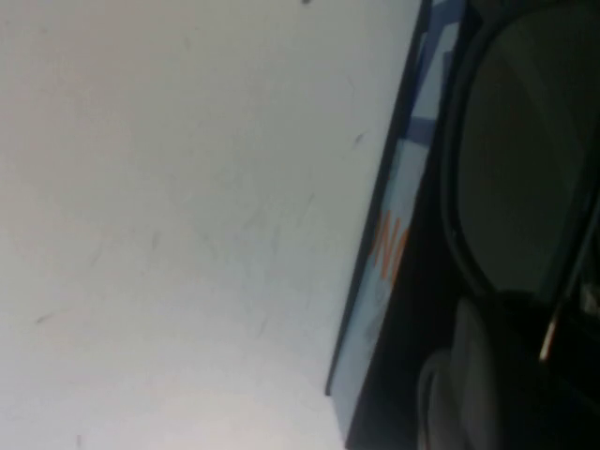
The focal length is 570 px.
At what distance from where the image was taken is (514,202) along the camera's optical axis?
0.160m

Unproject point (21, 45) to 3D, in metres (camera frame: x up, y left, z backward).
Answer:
(0.060, 0.087, -0.180)

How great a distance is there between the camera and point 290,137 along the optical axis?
192 millimetres

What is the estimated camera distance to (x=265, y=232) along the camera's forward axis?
0.647ft

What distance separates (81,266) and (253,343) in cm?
6.5

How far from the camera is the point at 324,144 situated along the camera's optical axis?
19.3cm

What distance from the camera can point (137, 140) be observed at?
7.40 inches

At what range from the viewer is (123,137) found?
0.188 metres

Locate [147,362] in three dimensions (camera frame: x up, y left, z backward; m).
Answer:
(-0.045, 0.054, -0.203)

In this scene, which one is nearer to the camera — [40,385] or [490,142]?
[490,142]

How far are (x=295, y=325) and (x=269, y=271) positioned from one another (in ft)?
0.074

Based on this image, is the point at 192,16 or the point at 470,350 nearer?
the point at 470,350

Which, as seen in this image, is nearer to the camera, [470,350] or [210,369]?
[470,350]

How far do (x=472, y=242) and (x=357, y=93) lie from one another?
6.4cm

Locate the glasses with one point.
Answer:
(525, 150)

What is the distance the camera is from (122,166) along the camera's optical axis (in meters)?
0.189

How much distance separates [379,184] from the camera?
0.644 feet

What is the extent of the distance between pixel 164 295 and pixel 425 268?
9.1cm
